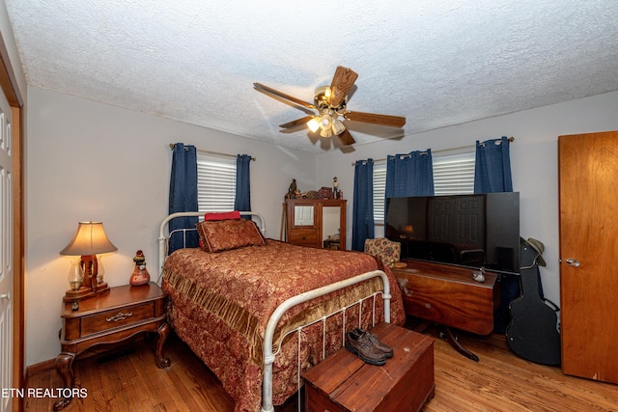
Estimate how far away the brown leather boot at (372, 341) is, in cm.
168.3
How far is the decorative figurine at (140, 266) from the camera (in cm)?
249.4
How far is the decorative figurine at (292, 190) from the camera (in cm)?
412.5
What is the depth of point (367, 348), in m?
1.62
